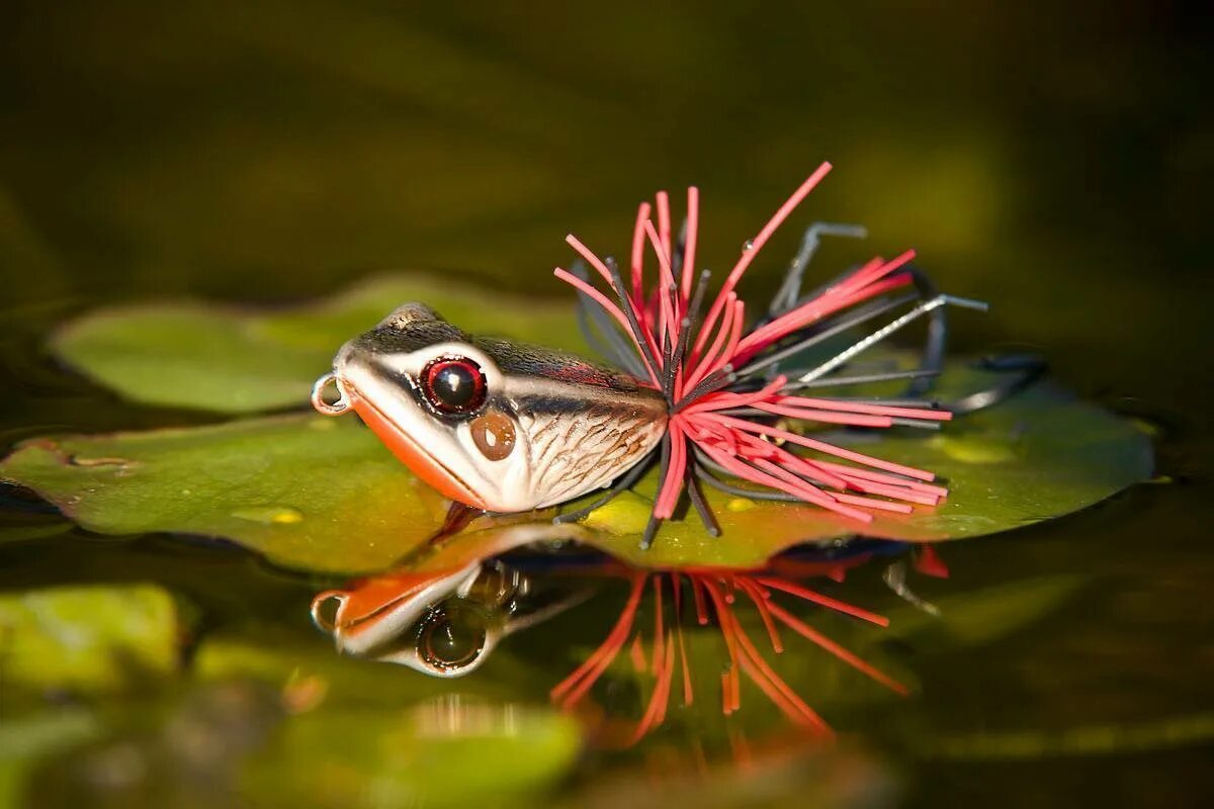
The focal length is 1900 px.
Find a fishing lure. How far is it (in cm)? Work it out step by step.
Location: (657, 386)
Edge pixels: (317, 406), (939, 366)
Apparent size = √((939 - 317)² + (406 - 366)²) = 623 px
Actual size ≈ 8.5 cm
Distance = focal length · actual size / apparent size = 1900 · 8.5 / 623 = 25.9 cm
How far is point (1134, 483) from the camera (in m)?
0.277
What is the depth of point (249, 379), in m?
0.312
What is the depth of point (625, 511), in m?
0.260
